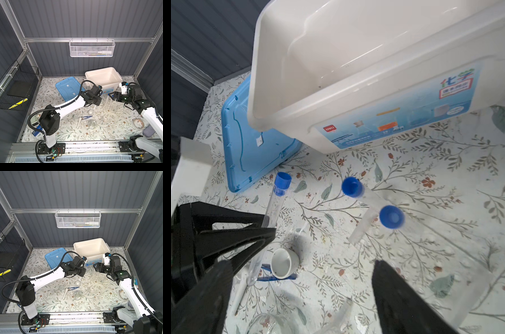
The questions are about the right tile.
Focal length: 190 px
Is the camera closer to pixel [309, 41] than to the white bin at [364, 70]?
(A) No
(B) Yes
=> A
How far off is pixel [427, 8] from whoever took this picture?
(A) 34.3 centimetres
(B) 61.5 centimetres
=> A
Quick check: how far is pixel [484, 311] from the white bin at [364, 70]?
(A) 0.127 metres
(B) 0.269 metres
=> B
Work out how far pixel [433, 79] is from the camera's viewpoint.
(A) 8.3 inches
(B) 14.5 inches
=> A
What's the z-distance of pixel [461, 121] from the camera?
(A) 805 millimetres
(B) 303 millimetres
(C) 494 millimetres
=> B
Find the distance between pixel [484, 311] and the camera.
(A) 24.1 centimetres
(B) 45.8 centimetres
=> A
